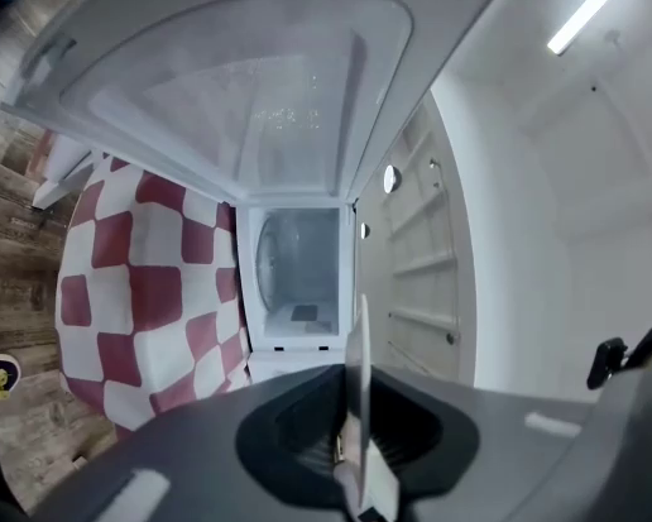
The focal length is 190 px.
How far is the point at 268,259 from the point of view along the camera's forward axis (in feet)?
1.604

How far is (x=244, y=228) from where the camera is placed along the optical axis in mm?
379

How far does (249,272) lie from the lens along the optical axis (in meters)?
0.397

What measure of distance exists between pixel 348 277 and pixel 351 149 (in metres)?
0.275

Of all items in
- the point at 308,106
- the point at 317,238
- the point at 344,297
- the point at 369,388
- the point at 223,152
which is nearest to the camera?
the point at 369,388

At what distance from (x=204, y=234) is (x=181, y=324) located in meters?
0.146

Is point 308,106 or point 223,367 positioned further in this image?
point 223,367

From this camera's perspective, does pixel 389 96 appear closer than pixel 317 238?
Yes

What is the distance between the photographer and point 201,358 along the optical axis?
25.6 cm

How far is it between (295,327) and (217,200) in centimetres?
33.1

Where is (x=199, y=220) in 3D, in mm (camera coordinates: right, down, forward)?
(-203, -66, 278)

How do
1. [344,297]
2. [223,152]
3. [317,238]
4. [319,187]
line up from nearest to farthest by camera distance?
[223,152] < [319,187] < [344,297] < [317,238]

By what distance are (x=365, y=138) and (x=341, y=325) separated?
0.371m

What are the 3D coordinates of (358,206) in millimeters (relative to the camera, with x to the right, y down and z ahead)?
(63, -109, 369)

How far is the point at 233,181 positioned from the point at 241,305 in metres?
0.286

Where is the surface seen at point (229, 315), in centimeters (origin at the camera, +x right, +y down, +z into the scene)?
(-20.0, 10.9, 36.6)

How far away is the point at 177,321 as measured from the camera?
0.719 feet

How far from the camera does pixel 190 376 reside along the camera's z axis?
0.720ft

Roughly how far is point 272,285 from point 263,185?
0.302 meters

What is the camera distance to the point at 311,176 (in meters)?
0.254

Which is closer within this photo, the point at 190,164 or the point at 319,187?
the point at 190,164

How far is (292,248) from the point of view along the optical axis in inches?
25.33

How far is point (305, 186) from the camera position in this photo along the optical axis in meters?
0.297
